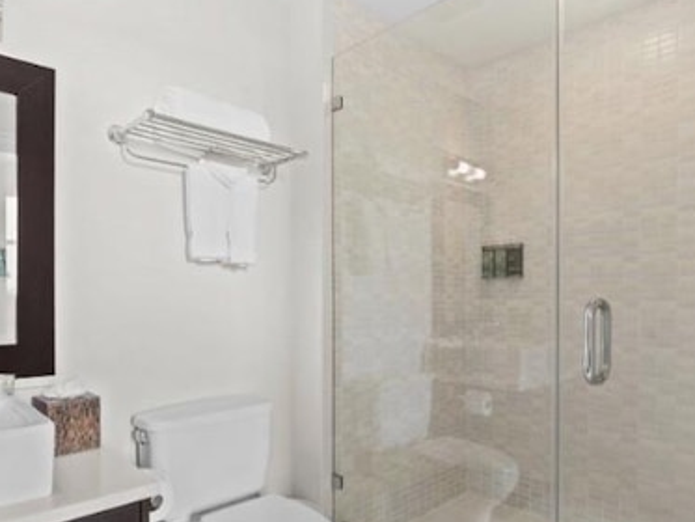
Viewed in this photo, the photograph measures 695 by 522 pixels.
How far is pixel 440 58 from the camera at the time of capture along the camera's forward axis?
2378mm

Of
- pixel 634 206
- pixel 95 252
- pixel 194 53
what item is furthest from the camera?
pixel 634 206

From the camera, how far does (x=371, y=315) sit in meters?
2.21

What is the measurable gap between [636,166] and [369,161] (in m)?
1.03

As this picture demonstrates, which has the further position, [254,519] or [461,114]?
[461,114]

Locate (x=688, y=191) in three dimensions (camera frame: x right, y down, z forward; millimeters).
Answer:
(1253, -247, 2190)

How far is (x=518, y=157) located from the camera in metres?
2.26

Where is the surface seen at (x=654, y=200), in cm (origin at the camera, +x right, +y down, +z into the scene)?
(117, -22, 225)

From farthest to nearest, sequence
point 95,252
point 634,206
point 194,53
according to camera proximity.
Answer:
point 634,206
point 194,53
point 95,252

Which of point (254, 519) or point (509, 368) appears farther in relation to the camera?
point (509, 368)

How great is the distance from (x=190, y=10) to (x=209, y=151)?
53cm

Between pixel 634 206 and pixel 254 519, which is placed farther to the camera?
pixel 634 206

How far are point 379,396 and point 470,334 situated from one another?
0.50m

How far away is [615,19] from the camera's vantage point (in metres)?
2.20

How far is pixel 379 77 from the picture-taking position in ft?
7.49

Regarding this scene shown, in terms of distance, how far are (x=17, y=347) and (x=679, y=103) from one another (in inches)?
96.1

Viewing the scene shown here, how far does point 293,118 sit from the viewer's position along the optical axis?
2276 millimetres

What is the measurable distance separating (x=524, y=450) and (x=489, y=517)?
12.7 inches

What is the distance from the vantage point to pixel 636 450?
223cm

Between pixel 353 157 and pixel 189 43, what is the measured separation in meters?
0.76

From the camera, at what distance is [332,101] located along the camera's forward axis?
221cm

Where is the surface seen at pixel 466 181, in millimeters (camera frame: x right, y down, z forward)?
(490, -328, 2370)

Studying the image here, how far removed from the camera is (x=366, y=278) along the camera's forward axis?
7.27ft
